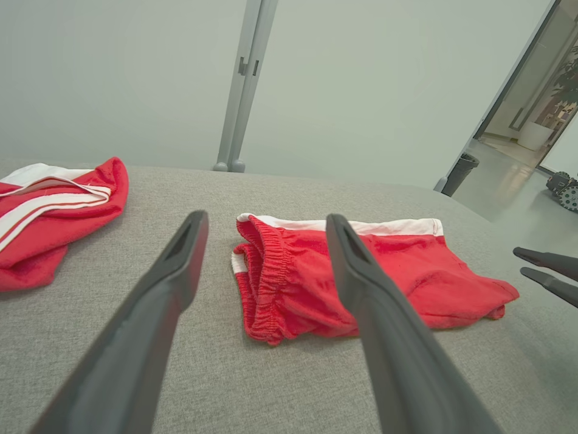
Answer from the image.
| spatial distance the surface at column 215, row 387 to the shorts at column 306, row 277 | 0.09 metres |
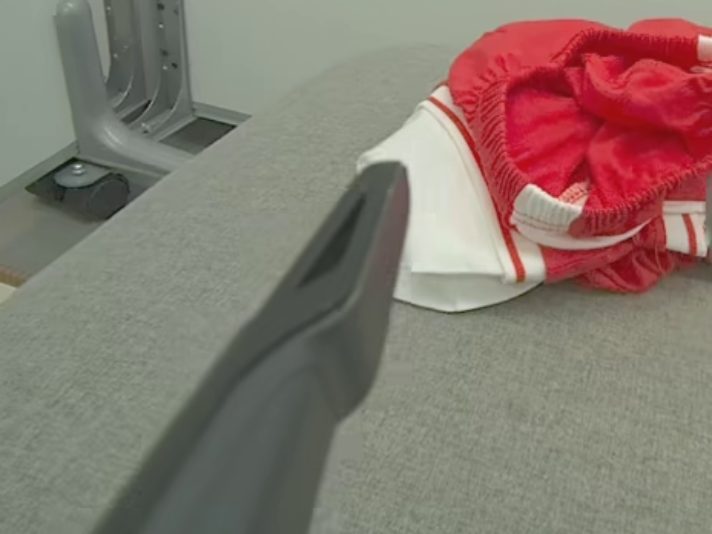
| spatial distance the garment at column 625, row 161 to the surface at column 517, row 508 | 0.13 metres |
